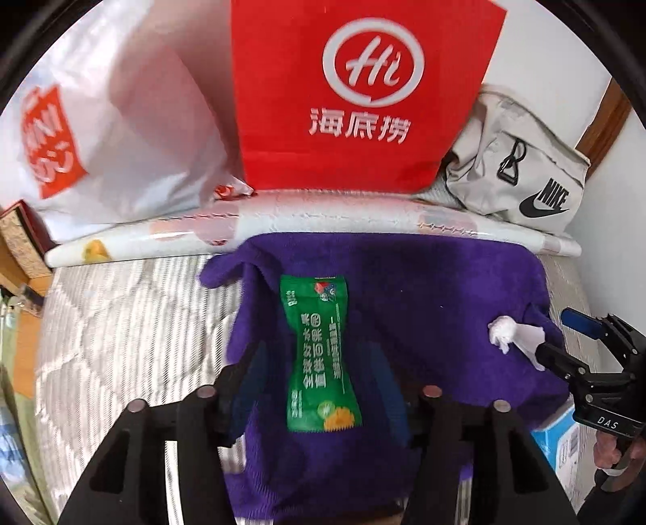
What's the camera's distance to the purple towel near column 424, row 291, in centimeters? It's 22.0 centimeters away.
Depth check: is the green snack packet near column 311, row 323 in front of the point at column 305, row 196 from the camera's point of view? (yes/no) yes
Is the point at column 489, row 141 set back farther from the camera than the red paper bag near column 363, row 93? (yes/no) yes
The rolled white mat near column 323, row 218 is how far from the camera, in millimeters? Roughly 205 millimeters from the viewpoint.
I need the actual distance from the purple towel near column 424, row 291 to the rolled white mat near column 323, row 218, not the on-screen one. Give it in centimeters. Best guess: 11.6 centimeters.
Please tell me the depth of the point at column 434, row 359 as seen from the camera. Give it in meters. The camera is 0.192 meters from the point at column 434, row 359.
